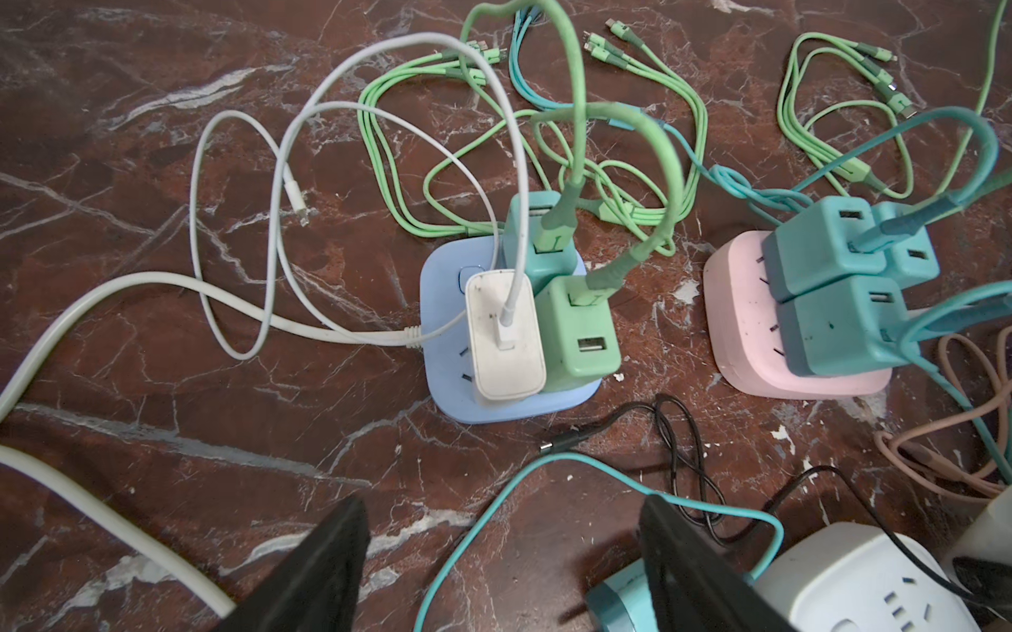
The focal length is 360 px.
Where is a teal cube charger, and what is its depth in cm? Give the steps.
Position in the image: (809, 257)
Edge pixels: (808, 207), (831, 282)
Size in the image = sqrt((831 - 808)**2 + (282 - 207)**2) = 78 px
Physical size ~ 4.0 cm
Depth = focal length * physical size / size in the image = 360 * 4.0 / 78 = 18.5 cm
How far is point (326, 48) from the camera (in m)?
0.278
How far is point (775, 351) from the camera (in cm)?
20.6
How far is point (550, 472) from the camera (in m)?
0.203
